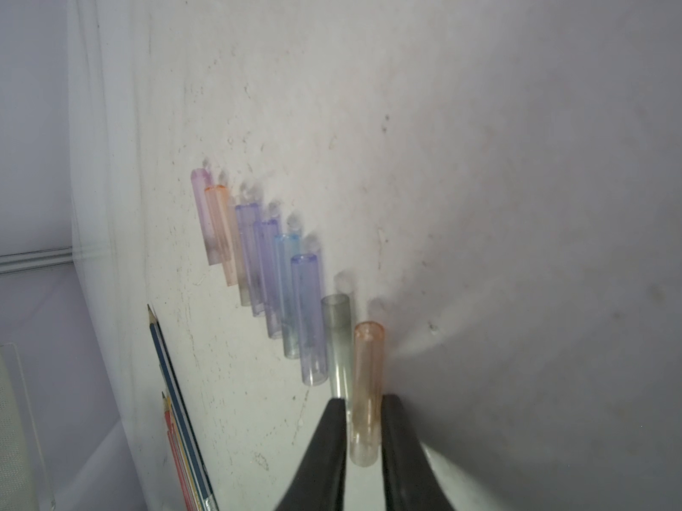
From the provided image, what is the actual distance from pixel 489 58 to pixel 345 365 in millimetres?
94

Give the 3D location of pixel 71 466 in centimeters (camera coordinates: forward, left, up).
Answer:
(63.9, 54.8, -40.5)

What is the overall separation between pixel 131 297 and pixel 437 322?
0.379 m

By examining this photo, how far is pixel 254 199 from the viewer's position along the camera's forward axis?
0.132 metres

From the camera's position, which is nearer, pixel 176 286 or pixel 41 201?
pixel 176 286

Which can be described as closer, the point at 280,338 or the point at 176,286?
the point at 280,338

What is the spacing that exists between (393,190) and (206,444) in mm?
271

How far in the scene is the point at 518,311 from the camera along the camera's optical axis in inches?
2.52

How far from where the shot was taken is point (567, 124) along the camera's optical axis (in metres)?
0.051

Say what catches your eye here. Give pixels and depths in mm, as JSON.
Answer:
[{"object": "grey cap", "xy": [339, 340], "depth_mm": 104}, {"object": "orange translucent cap", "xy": [368, 375], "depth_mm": 95}]

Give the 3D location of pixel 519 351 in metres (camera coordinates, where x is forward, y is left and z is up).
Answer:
(0.066, -0.043, -0.021)

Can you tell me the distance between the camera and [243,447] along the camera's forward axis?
0.197 m

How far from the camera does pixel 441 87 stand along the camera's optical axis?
0.067 m

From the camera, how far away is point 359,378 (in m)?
0.096

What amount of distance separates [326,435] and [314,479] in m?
0.013

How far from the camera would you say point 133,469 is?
2.252ft

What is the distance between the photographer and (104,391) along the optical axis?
27.84 inches

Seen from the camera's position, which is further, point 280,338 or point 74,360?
point 74,360
